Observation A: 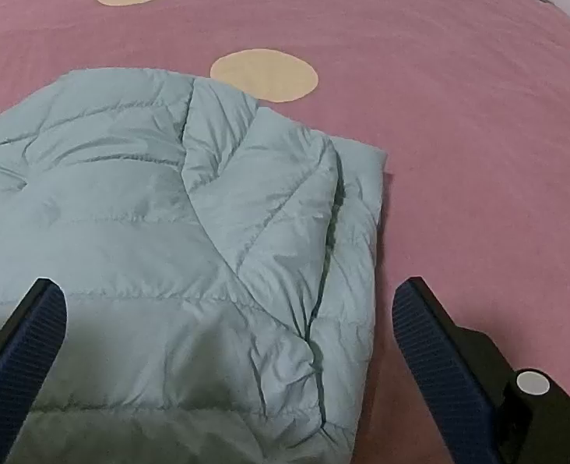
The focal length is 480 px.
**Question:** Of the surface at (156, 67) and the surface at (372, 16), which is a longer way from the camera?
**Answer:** The surface at (372, 16).

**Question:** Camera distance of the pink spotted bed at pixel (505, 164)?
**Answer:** 38.7 cm.

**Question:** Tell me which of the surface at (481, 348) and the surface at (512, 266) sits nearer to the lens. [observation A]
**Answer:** The surface at (481, 348).

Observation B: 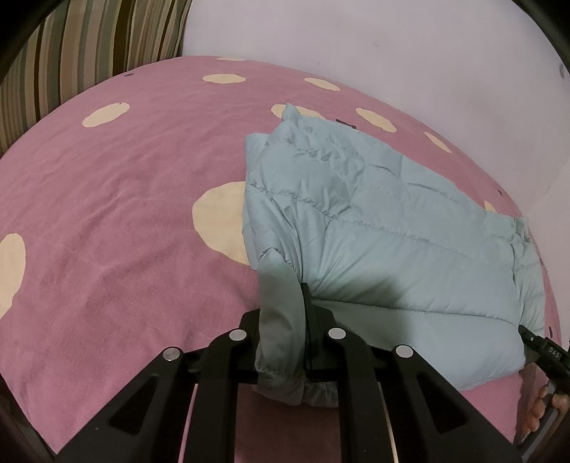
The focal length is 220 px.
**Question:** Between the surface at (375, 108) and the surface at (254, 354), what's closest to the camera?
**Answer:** The surface at (254, 354).

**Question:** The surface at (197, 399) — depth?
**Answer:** 4.5 cm.

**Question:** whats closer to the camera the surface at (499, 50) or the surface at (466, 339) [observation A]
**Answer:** The surface at (466, 339).

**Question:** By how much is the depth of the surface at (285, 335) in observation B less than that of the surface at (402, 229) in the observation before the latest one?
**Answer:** 25.5 cm.

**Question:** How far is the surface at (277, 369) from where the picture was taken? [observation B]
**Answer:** 6.9 cm.

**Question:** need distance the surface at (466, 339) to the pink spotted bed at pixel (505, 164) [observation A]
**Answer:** 33.9 cm.

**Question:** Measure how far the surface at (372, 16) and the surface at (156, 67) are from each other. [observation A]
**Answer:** 29.2 cm.

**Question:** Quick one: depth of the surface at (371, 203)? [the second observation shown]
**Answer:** 17.9 cm.

